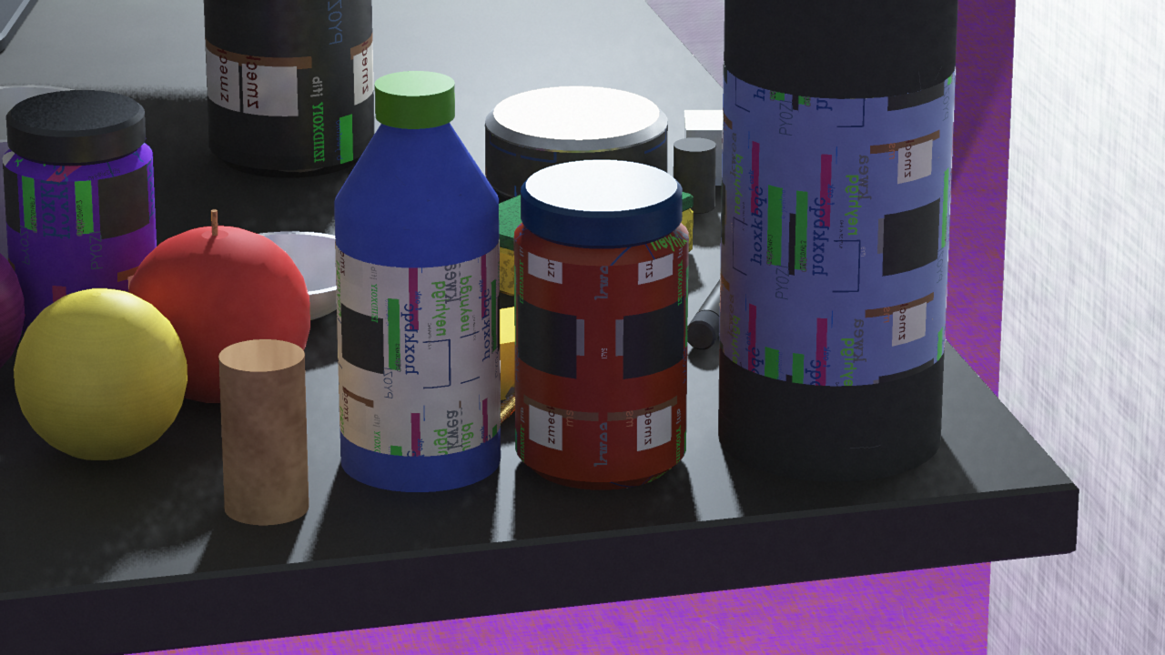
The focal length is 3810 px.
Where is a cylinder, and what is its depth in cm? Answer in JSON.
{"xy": [264, 431], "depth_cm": 141.3}
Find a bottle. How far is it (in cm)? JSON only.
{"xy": [418, 298], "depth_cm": 142.5}
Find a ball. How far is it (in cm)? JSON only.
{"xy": [100, 374], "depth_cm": 144.3}
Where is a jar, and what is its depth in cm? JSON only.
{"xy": [76, 195], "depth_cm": 152.9}
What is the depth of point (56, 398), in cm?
144.7
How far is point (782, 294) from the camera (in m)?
1.44
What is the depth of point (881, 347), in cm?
144.6
